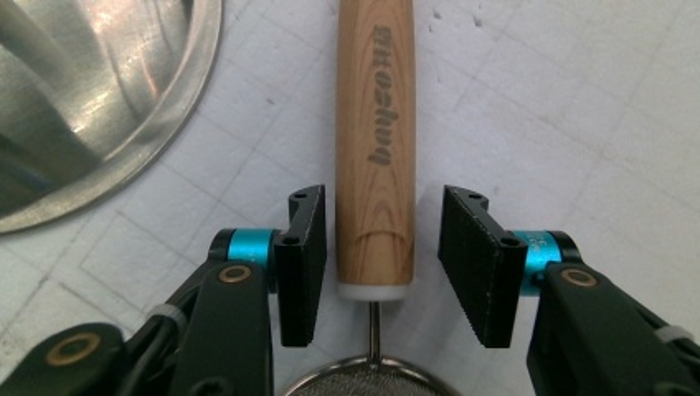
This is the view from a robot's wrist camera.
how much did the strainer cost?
i can't tell what it cost from the photo.
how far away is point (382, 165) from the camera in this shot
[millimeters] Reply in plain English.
96 millimetres from the camera.
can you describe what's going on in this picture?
two black gripper fingers with shiny blue parts are on either side of a wooden handle with dark lettering on it. the handle joins a metal mesh strainer that's partly cut off at the bottom. there's also a round, shiny metal object in the top left, all on a whitish surface with faint lines.
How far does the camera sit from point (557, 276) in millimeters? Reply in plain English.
Approximately 66 millimetres.
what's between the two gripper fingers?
the wooden handle of the strainer is between them.
